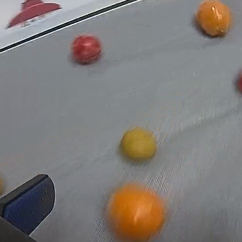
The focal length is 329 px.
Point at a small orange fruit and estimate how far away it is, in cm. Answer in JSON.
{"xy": [212, 17], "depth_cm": 32.4}
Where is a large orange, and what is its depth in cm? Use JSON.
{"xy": [137, 217], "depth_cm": 19.3}
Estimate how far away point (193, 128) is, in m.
0.263
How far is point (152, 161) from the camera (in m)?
0.247
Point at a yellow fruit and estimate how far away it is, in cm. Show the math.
Position in the image: (138, 144)
Endpoints: (119, 141), (157, 148)
Span in pixels = √((157 − 119)² + (148 − 141)²) = 39 px
Actual span ≈ 2.9 cm
Depth = focal length × actual span ÷ span in pixels = 329 × 2.9 ÷ 39 = 24.5 cm
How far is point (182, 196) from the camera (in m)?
0.223
